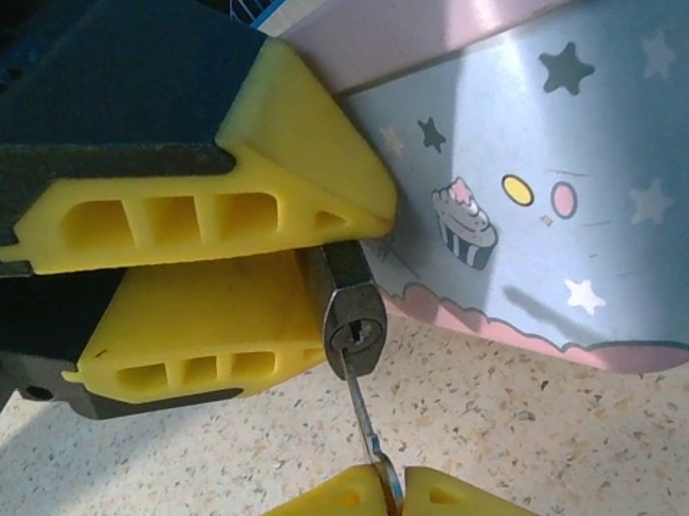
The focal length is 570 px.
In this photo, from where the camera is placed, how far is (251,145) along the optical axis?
8.8cm

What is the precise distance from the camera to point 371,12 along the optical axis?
0.294 ft

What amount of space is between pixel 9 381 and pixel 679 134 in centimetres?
13.8

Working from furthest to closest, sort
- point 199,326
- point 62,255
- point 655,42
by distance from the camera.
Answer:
point 199,326 > point 62,255 > point 655,42

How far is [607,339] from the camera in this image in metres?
0.09

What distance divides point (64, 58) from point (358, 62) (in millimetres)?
47

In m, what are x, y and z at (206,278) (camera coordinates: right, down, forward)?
(-0.032, 0.005, 0.134)

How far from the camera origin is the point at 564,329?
3.68 inches

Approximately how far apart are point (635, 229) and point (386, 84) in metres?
0.05

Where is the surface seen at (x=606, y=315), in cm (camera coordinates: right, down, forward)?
(4.2, 0.9, 8.6)

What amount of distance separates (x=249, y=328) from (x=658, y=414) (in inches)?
4.51

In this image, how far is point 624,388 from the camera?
159mm

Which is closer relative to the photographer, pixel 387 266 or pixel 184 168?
pixel 184 168

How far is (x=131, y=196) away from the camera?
0.09m

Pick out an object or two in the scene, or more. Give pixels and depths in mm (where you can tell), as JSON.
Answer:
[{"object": "pale blue cartoon tin", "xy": [617, 186], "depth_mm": 76}, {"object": "slim dark metal key", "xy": [366, 423]}]

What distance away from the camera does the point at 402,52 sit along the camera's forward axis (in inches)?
3.51

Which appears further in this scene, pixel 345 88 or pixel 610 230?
pixel 345 88

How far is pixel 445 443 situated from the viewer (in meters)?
0.18
